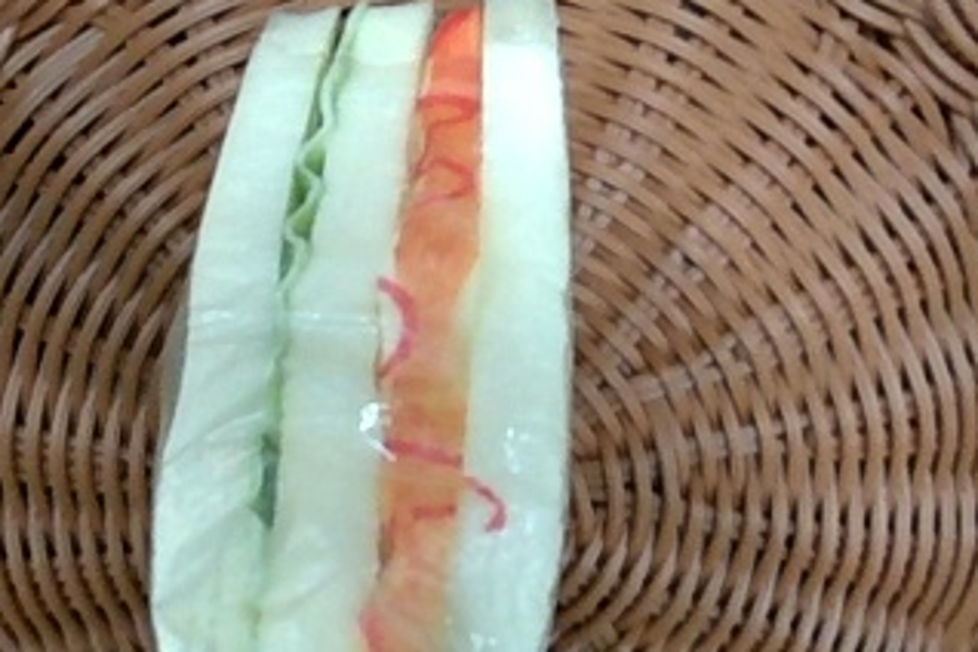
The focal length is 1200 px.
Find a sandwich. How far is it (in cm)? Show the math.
Location: (364, 502)
Opposite edges: (156, 510), (565, 523)
Size in the image = √((565 - 156)² + (523 - 510)²) = 409 px
True size ≈ 4.9 cm
Depth = focal length × true size / size in the image = 1200 × 4.9 / 409 = 14.4 cm
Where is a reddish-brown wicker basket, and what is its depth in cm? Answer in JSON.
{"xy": [924, 281], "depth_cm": 21.4}
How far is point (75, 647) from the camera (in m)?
0.232
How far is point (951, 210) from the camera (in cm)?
21.3
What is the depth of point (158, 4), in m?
0.208
